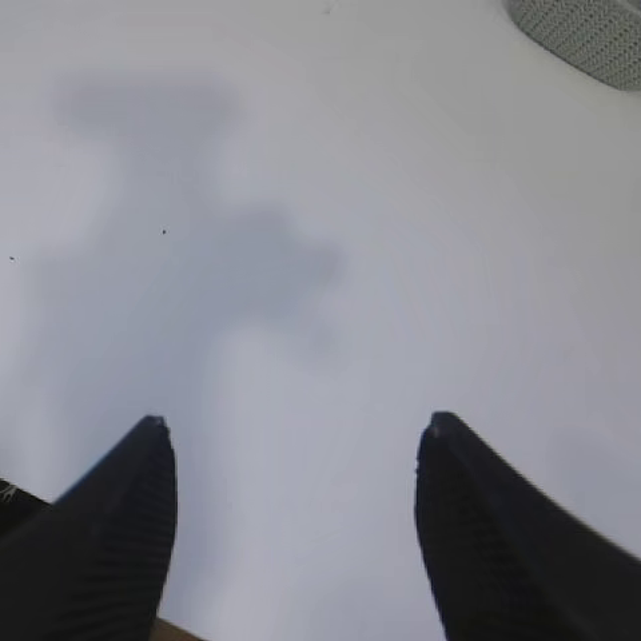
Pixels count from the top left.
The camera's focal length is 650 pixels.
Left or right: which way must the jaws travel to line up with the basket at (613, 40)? right
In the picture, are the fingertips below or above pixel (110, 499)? above
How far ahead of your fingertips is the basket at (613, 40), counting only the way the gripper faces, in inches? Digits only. 12.7
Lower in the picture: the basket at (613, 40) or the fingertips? the fingertips
